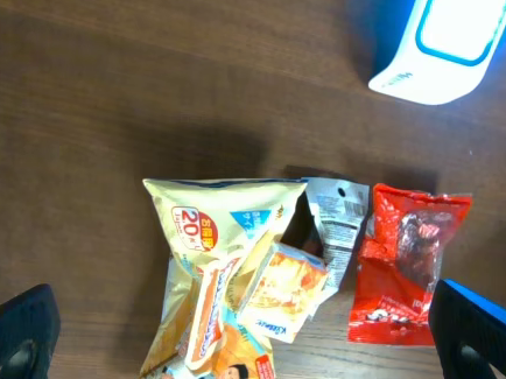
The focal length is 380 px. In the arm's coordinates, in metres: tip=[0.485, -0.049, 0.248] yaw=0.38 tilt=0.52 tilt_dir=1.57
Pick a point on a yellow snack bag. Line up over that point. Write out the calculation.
Yellow snack bag: at (224, 217)
Spot straight below the gripper: (192, 222)
Offset right in the picture ≈ 0.024 m
Offset up in the picture ≈ 0.003 m
Picture right, in the arm's axes = (cos(yaw), sin(yaw)) = (cos(0.38), sin(0.38)) = (0.929, 0.371)
Picture up, in the arm's axes = (-sin(yaw), cos(yaw)) = (-0.371, 0.929)
Move = offset right * picture right + offset up * picture up = 0.024 * (0.929, 0.371) + 0.003 * (-0.371, 0.929) = (0.021, 0.012) m
New position = tip + move = (0.485, -0.049) + (0.021, 0.012) = (0.506, -0.037) m
Length of the move = sqrt(0.021^2 + 0.012^2) = 0.024 m
Lined up before the move (within 0.02 m)? 0.024 >= 0.02, so no
